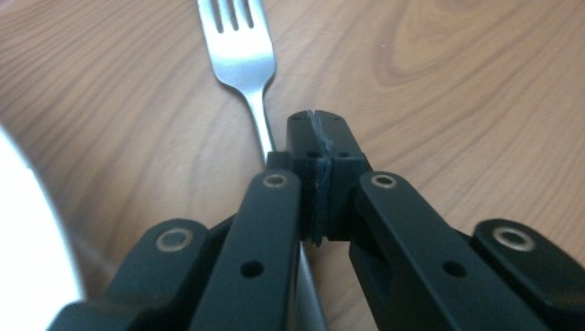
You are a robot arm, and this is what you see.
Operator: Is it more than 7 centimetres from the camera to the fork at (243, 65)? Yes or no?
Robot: Yes.
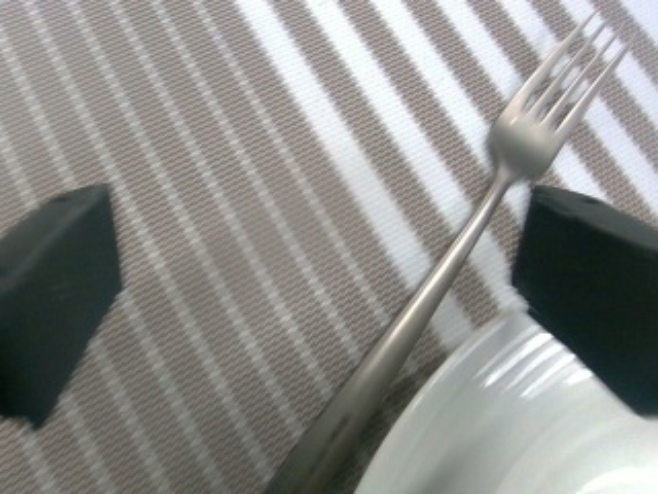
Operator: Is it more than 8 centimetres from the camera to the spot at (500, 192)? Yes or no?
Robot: Yes.
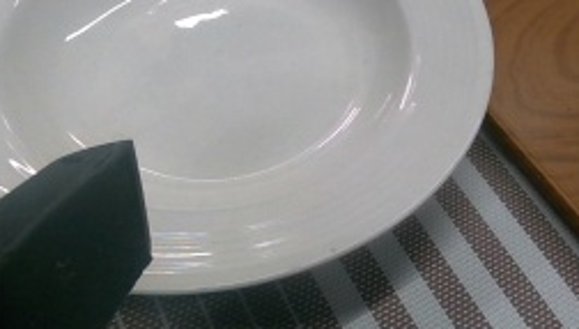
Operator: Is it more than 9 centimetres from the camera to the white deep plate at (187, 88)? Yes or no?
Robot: Yes.
